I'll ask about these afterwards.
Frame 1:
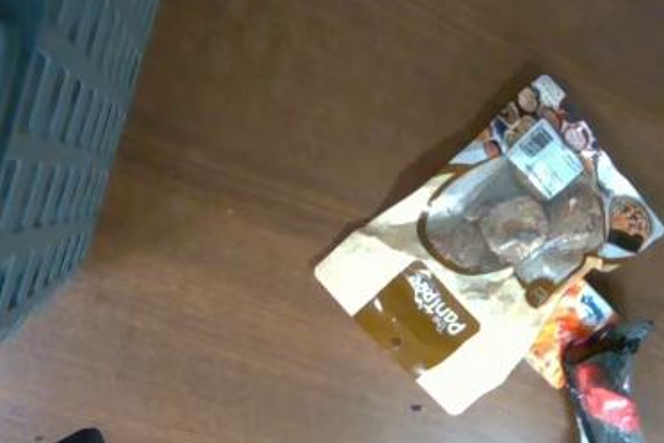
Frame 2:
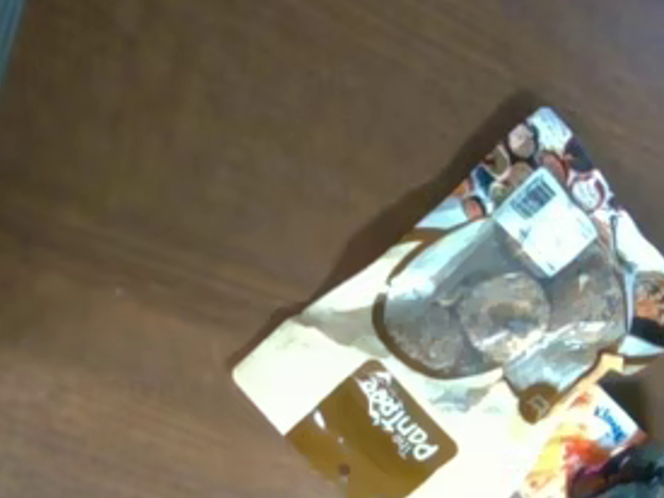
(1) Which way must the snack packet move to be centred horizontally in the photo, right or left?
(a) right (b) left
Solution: (b) left
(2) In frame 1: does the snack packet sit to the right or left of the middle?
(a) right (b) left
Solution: (a) right
